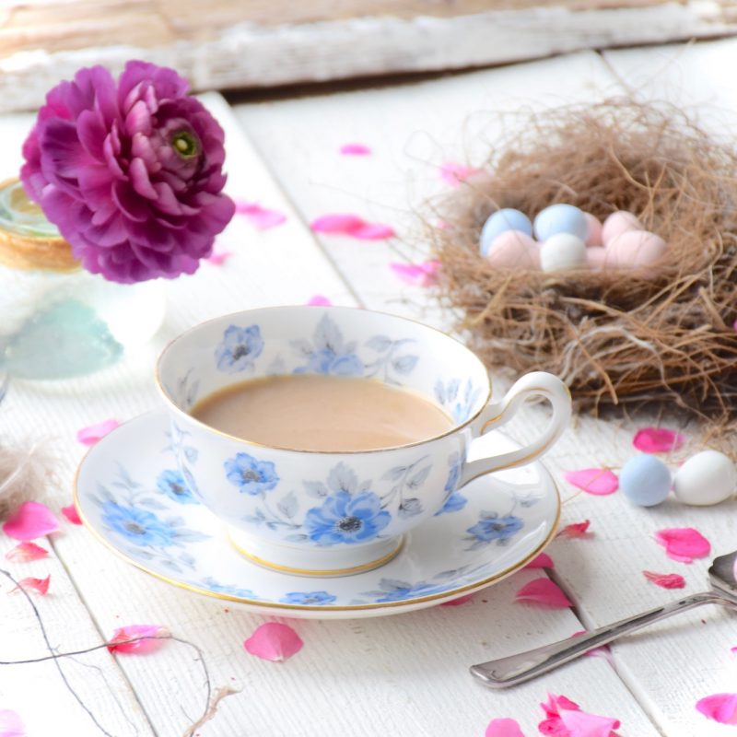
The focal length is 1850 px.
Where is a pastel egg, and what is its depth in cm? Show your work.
Position in the image: (636, 249)
Endpoints: (607, 250), (666, 247)
Span in the image = √((666 - 607)² + (250 - 247)²) = 59 px
Real span ≈ 2.3 cm
Depth = focal length × real span / span in the image = 1850 × 2.3 / 59 = 72.1 cm
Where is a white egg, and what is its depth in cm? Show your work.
Position in the image: (563, 252)
Endpoints: (540, 256), (585, 250)
Span in the image = √((585 - 540)² + (256 - 250)²) = 45 px
Real span ≈ 1.7 cm
Depth = focal length × real span / span in the image = 1850 × 1.7 / 45 = 69.9 cm
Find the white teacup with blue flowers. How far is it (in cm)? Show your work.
Position in the image: (345, 483)
Endpoints: (171, 438), (566, 424)
Span in the image = √((566 - 171)² + (438 - 424)²) = 395 px
Real span ≈ 12.0 cm
Depth = focal length × real span / span in the image = 1850 × 12.0 / 395 = 56.2 cm
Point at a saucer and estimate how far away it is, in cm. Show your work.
Position in the image: (222, 572)
Endpoints: (78, 509), (539, 550)
Span in the image = √((539 - 78)² + (550 - 509)²) = 463 px
Real span ≈ 14.4 cm
Depth = focal length × real span / span in the image = 1850 × 14.4 / 463 = 57.5 cm
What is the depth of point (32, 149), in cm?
62.5
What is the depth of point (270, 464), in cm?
54.3
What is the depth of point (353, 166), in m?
0.850
